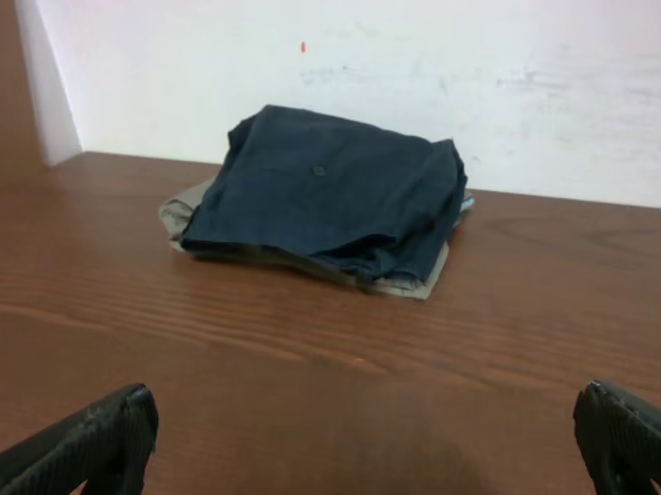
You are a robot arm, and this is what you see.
Side of the cloth @ (x=335, y=191) with respect to the end effector: left or right?
Answer: left
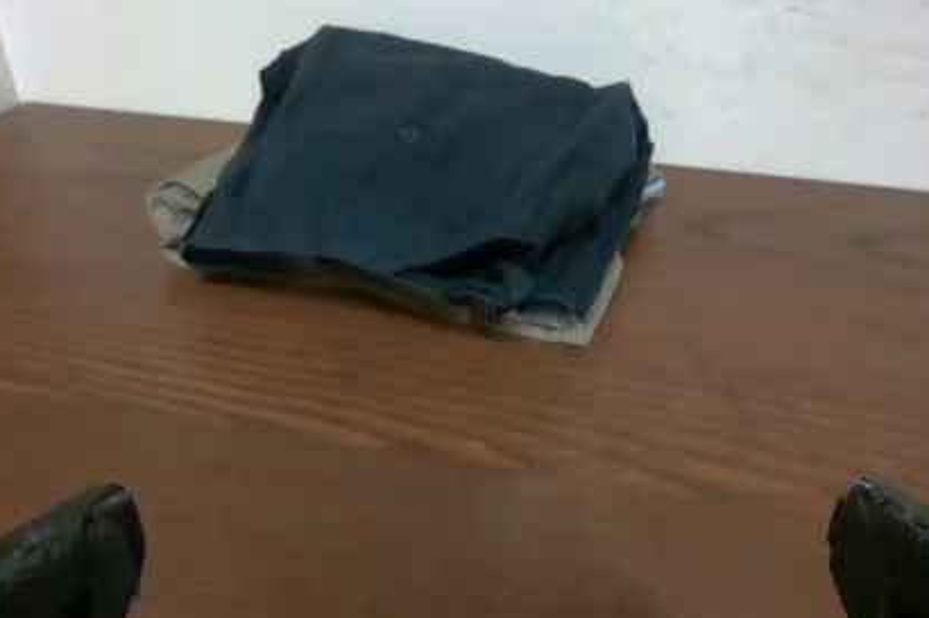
Side of the cloth @ (x=436, y=166) with respect to the end effector: left or right?
Answer: left
